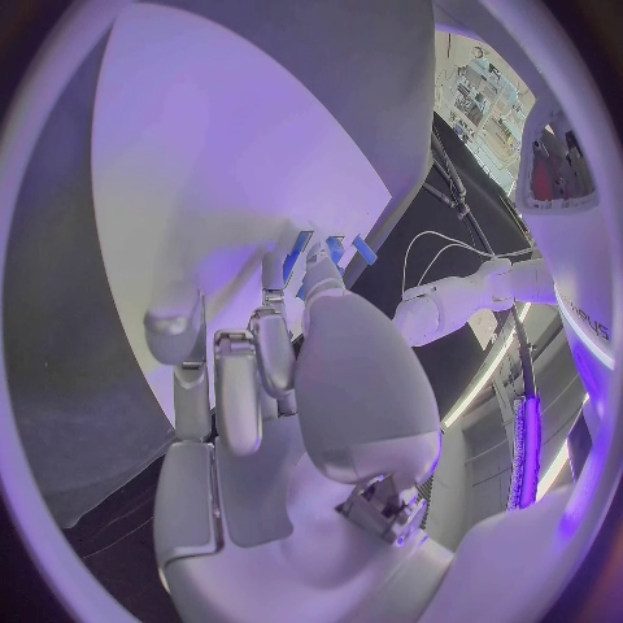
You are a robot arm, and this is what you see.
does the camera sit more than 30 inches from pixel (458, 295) no
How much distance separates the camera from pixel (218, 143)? 2.1 inches
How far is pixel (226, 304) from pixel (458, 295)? 18.2 inches
